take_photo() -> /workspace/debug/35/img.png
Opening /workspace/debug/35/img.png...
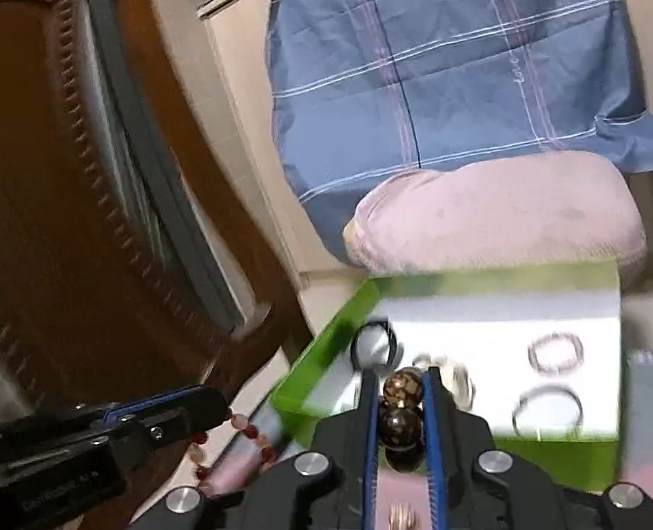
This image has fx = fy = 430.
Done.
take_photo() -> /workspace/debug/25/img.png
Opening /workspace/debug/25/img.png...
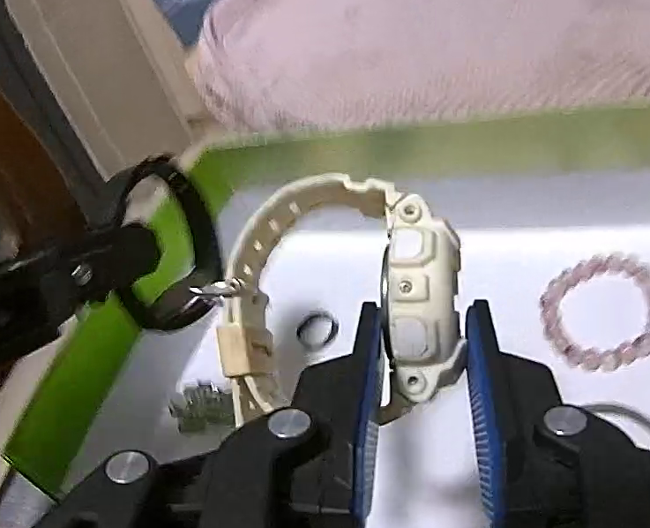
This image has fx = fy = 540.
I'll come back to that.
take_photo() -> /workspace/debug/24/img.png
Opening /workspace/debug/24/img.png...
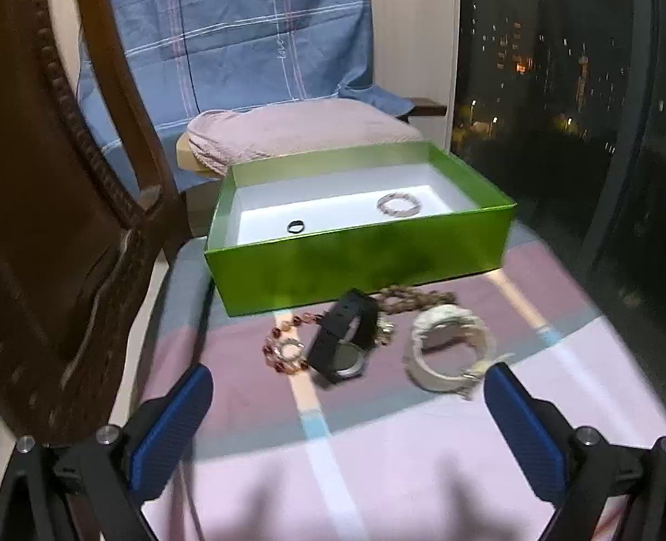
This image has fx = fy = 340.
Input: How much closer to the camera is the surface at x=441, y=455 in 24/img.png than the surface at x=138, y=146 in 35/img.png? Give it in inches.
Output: 40.1 inches
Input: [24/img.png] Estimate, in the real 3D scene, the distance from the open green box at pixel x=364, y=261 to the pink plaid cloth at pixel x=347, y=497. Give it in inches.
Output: about 7.1 inches
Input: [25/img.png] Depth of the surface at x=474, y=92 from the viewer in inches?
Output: about 9.2 inches
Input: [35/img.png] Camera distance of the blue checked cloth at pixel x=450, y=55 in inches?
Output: about 35.4 inches
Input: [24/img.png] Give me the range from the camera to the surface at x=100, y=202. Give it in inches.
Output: about 7.7 inches
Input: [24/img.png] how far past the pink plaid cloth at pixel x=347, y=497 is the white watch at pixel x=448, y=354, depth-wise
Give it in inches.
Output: about 3.0 inches
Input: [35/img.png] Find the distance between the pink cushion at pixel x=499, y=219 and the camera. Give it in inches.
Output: about 18.4 inches
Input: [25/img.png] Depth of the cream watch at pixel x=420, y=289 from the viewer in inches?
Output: about 4.6 inches
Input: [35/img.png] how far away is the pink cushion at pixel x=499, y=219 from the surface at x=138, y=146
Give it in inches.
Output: about 44.4 inches
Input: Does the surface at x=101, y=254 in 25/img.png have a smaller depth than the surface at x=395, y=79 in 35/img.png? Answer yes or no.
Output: yes
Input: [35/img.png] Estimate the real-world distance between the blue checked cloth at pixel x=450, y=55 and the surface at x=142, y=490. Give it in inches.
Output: about 40.1 inches
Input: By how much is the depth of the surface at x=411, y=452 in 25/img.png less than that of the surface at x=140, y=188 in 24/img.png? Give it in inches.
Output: 3.7 inches
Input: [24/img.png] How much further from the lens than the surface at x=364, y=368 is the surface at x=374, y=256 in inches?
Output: about 1.4 inches
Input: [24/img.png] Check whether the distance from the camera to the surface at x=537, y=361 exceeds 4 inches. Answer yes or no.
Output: yes
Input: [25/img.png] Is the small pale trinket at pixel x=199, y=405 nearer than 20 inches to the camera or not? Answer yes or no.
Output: yes
